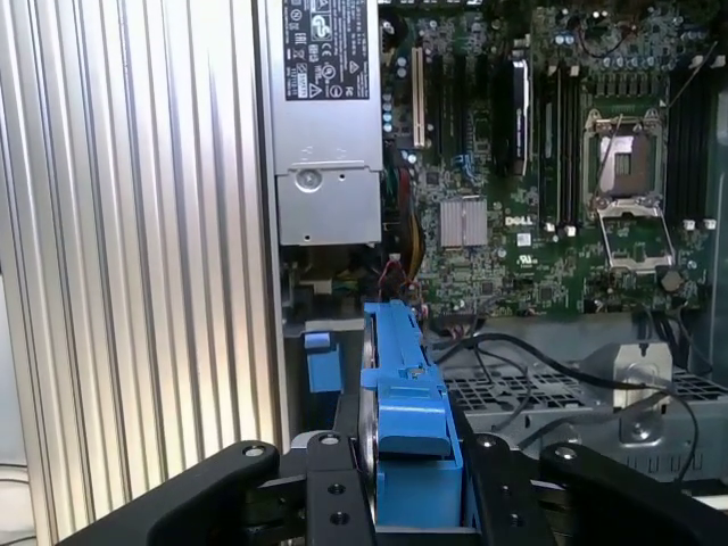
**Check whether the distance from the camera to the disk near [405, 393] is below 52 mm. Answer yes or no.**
No

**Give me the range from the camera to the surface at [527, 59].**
Roughly 341 mm from the viewpoint.

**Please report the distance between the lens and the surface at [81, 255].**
The camera is 435 mm from the surface at [81, 255].

